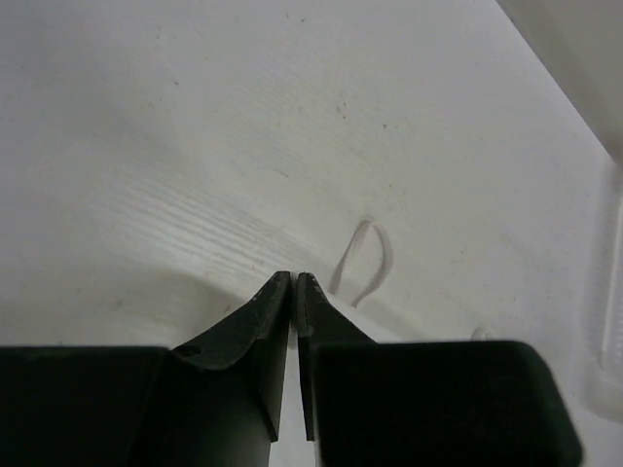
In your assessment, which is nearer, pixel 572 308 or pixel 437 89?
pixel 437 89

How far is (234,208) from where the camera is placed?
215 mm

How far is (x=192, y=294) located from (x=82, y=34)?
13.4 cm

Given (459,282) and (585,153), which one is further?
(585,153)

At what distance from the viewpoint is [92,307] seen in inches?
6.86

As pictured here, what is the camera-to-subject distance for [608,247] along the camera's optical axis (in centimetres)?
53.5

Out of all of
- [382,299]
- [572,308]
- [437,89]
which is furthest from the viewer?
[572,308]

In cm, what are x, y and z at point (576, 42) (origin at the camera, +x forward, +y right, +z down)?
(42.1, 30.5, -22.0)

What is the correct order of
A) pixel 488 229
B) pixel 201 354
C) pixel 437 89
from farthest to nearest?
1. pixel 488 229
2. pixel 437 89
3. pixel 201 354

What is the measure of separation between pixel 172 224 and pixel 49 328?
0.234 feet

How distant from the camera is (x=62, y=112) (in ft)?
0.55

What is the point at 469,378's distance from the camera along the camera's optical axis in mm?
31

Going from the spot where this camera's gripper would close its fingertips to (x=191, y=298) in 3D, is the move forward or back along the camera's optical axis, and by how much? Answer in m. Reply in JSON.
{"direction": "forward", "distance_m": 0.051}

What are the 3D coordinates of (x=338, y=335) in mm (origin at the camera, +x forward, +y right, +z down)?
(84, 8, 21)

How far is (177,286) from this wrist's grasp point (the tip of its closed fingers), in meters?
0.08

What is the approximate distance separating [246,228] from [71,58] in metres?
0.12

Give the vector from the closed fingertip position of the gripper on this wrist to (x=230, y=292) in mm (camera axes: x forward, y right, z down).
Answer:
(63, -37, 13)

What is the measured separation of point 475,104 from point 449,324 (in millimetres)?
204

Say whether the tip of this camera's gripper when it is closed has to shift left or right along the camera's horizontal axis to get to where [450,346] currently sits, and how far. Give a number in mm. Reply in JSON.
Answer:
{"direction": "right", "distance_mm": 18}

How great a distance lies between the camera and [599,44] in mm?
415

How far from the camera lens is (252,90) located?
222 mm

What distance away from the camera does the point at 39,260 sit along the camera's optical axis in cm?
16.3

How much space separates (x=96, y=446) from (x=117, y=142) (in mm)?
181

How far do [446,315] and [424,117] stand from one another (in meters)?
0.17

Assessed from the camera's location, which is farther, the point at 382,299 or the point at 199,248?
the point at 382,299

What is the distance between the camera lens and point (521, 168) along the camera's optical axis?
0.40 metres

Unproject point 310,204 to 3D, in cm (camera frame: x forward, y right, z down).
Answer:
(24.4, 0.4, -2.2)
